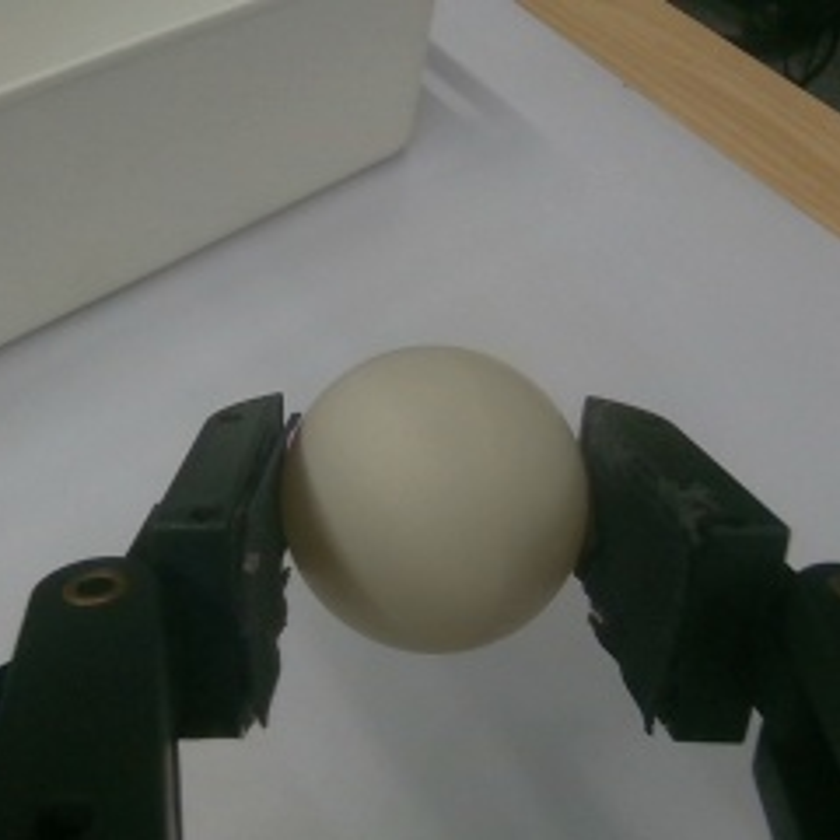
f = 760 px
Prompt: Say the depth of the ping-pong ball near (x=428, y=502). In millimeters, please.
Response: 89 mm.

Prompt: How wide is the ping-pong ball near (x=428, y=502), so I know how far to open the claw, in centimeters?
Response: 3.7 cm.

